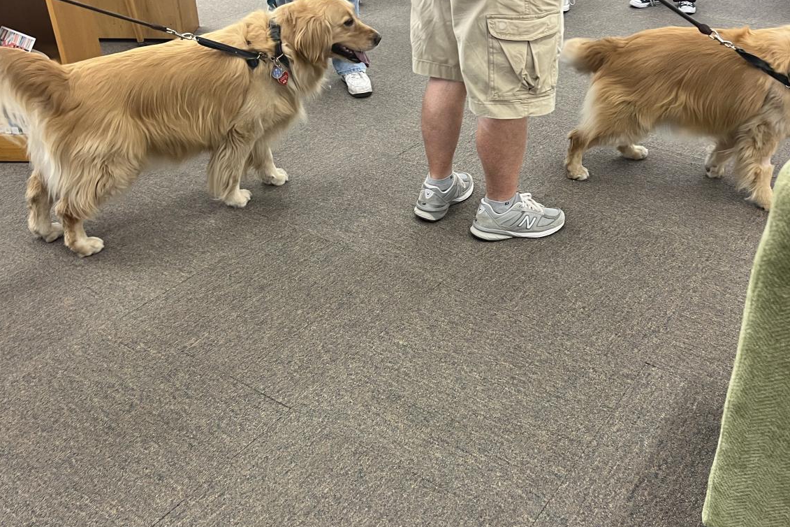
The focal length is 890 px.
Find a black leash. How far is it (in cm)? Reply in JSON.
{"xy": [693, 21], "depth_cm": 240.3}
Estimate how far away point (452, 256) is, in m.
2.442
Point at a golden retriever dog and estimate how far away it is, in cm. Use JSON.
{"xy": [736, 91], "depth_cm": 253.3}
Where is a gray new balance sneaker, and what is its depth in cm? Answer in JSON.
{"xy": [516, 221], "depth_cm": 248.2}
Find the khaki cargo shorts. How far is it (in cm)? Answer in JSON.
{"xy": [485, 18], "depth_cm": 210.8}
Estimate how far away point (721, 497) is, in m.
1.462
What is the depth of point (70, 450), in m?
1.889
